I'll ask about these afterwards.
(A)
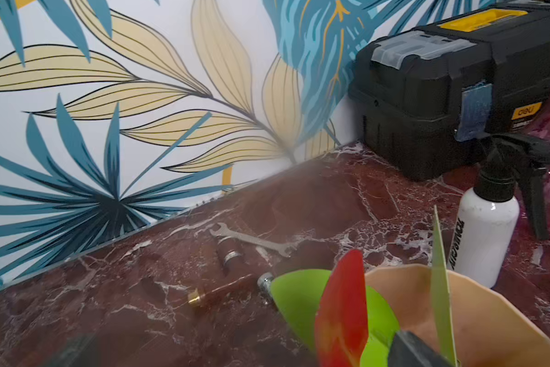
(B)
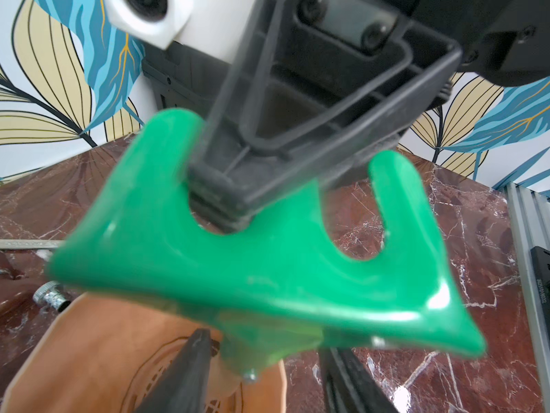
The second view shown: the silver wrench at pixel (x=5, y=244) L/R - Left
